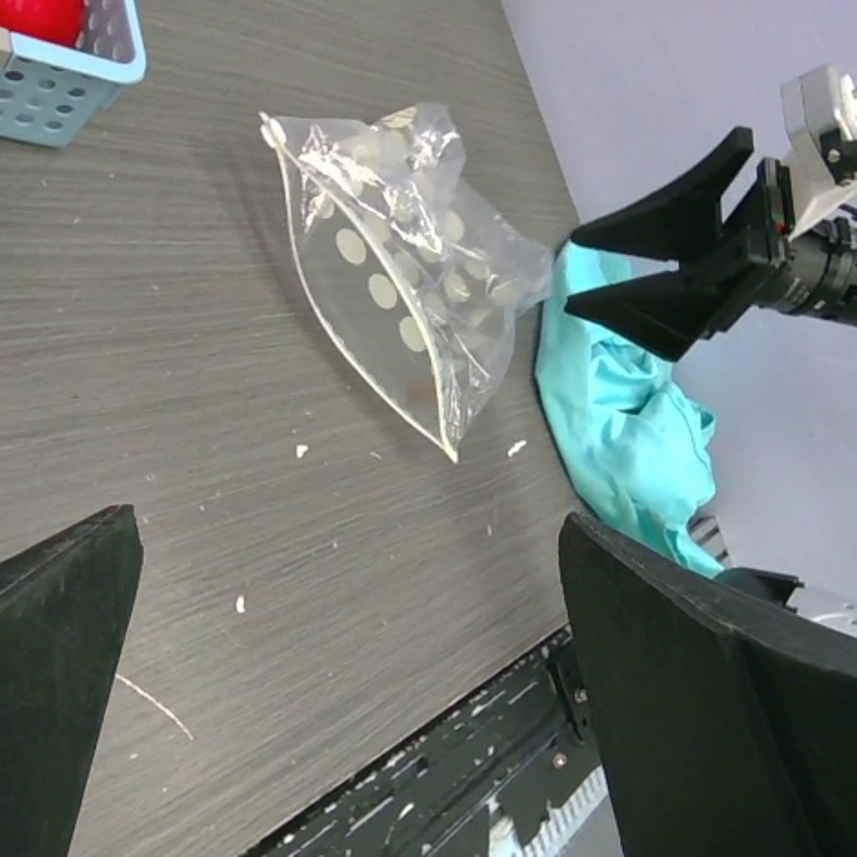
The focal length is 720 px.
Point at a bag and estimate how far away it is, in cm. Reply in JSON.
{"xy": [404, 292], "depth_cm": 47.7}
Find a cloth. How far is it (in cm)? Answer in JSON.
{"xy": [614, 419], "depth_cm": 71.0}
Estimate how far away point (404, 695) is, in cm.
45.4
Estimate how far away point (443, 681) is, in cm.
47.9
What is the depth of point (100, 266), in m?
0.392
